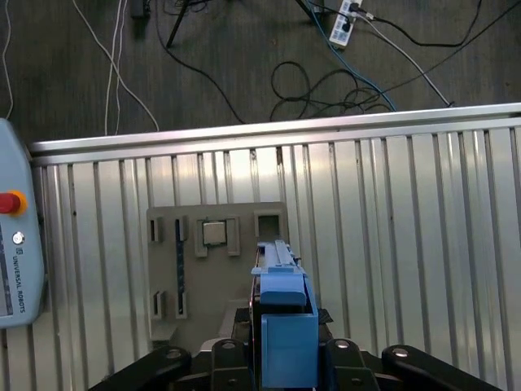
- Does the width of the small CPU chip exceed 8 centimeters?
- No.
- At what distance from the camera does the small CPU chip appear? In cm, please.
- 47.0 centimeters.
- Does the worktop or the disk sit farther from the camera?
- The worktop.
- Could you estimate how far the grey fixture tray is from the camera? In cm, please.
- 47.8 centimeters.
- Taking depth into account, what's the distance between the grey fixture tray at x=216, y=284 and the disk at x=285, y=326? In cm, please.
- 37.4 centimeters.
